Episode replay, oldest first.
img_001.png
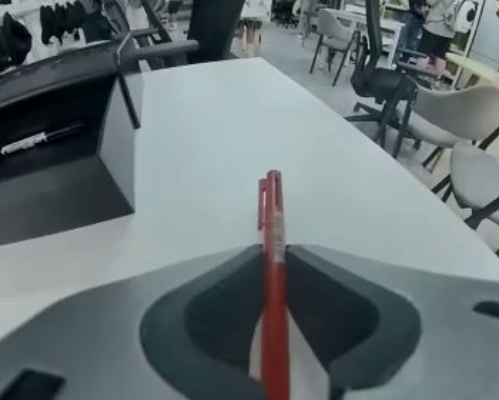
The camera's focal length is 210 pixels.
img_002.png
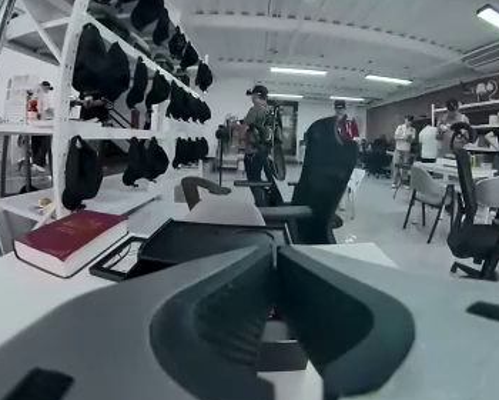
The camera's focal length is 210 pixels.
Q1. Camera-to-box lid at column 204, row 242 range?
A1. 380 millimeters

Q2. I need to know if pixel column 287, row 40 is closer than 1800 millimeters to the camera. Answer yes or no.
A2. no

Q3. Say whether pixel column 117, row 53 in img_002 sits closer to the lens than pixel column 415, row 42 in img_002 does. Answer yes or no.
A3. yes

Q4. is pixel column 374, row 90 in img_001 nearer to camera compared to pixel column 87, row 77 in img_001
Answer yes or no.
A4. no

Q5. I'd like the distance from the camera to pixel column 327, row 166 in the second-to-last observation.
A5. 180 millimeters

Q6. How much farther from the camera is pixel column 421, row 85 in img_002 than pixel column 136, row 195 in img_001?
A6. 3292 millimeters

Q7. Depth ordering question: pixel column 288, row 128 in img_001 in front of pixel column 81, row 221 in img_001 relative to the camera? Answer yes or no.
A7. no

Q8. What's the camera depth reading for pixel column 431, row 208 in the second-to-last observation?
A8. 145 millimeters

